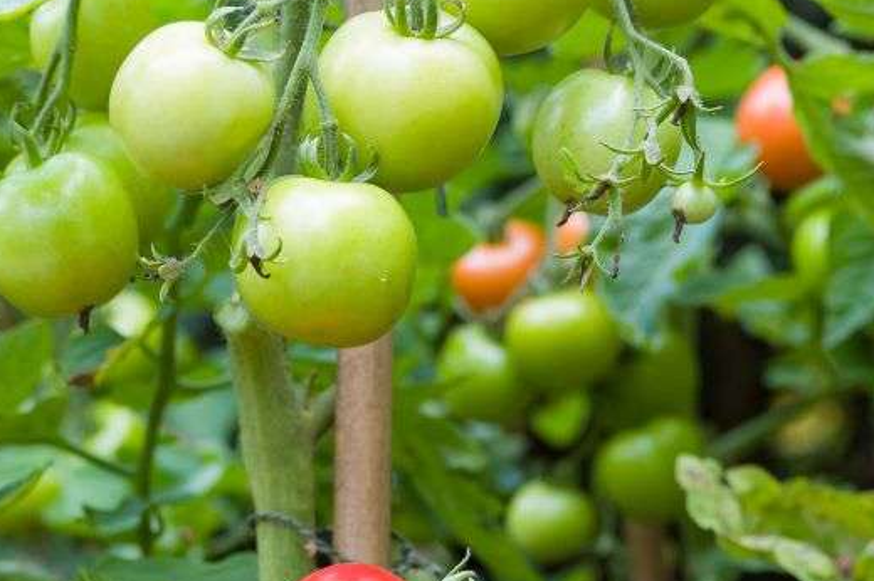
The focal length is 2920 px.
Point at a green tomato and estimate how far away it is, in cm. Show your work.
Location: (410, 98)
Endpoints: (325, 44), (489, 143)
Size in pixels = √((489 − 325)² + (143 − 44)²) = 192 px
True size ≈ 5.3 cm
Depth = focal length × true size / size in pixels = 2920 × 5.3 / 192 = 80.6 cm
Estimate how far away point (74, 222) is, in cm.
84.5
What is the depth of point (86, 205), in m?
0.85
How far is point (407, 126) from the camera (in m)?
0.81
